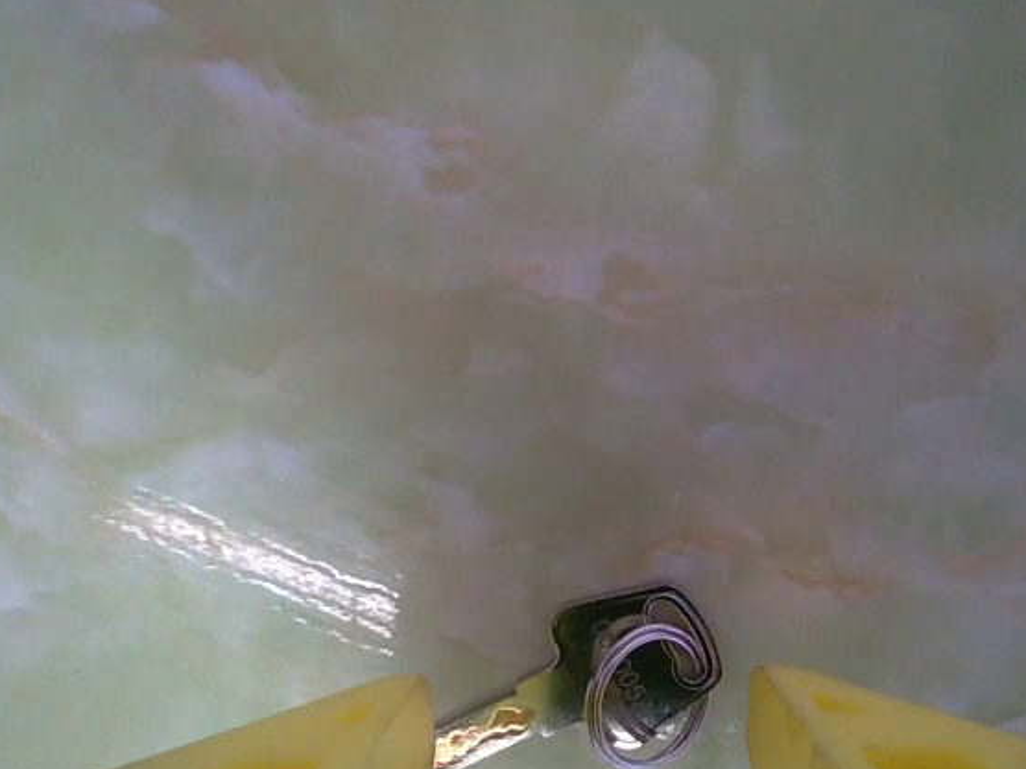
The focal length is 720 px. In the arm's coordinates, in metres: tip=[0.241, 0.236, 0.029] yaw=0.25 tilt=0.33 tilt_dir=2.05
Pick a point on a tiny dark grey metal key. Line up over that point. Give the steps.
Tiny dark grey metal key: pixel (600, 690)
Where the gripper would land: (597, 659)
Gap right in the picture ≈ 0.000 m
Gap up in the picture ≈ -0.005 m
Picture right, in the arm's axes = (cos(yaw), sin(yaw)) = (cos(0.25), sin(0.25)) = (0.969, 0.247)
Picture up, in the arm's axes = (-sin(yaw), cos(yaw)) = (-0.247, 0.969)
Move = gap right * picture right + gap up * picture up = 0.000 * (0.969, 0.247) + (-0.005) * (-0.247, 0.969) = (0.001, -0.005) m
New position = tip + move = (0.241, 0.236) + (0.001, -0.005) = (0.242, 0.231) m
Length of the move = sqrt(0.001^2 + (-0.005)^2) = 0.005 m
Lined up to begin with (within 0.02 m)? 0.005 < 0.02, so yes
